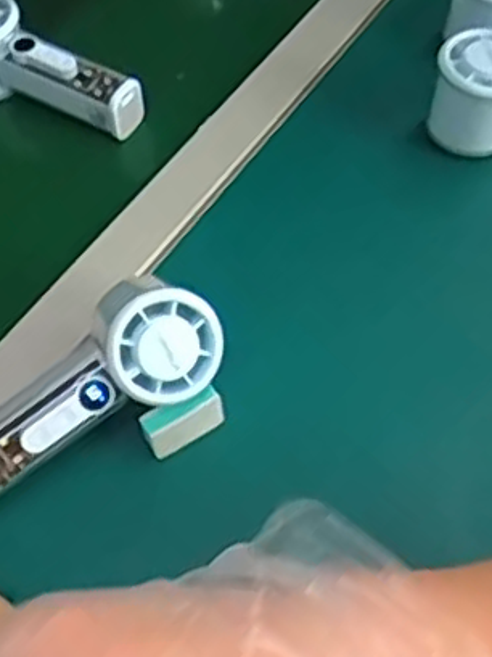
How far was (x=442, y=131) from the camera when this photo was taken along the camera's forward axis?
564 millimetres

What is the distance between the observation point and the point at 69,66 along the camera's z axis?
1.911 feet

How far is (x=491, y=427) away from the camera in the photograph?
66.0 cm

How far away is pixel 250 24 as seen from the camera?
748 mm

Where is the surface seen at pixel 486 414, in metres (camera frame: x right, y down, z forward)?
(0.169, 0.059, 0.656)

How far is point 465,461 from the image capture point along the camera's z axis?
2.212 ft

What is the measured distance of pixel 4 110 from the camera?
0.645 metres

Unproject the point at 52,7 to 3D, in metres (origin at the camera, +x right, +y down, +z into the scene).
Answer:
(-0.165, -0.274, 0.761)

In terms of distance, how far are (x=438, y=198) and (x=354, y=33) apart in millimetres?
129

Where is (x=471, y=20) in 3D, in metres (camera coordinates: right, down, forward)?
(0.145, -0.198, 0.580)

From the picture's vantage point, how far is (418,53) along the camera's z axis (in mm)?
605

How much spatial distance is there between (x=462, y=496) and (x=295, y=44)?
34.7cm

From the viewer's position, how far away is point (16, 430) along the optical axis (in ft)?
1.454

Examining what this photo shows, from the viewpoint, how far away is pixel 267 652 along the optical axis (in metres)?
0.178
